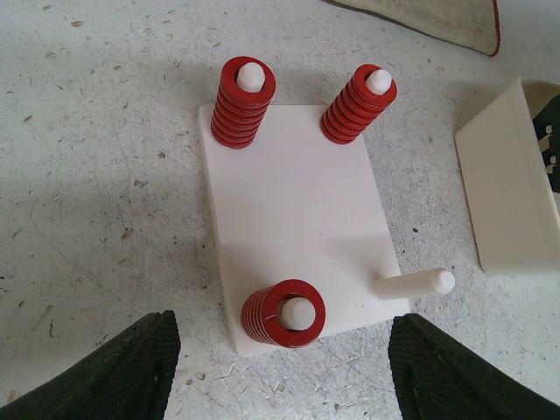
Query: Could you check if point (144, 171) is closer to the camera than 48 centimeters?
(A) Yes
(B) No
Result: (A) Yes
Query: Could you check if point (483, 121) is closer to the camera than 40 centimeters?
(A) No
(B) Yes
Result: (B) Yes
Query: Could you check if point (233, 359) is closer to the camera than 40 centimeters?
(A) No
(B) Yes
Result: (B) Yes
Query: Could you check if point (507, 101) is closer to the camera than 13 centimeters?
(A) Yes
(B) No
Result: (B) No
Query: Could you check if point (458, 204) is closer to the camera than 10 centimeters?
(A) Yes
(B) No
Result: (B) No
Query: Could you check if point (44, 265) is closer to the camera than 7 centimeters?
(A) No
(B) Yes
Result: (A) No
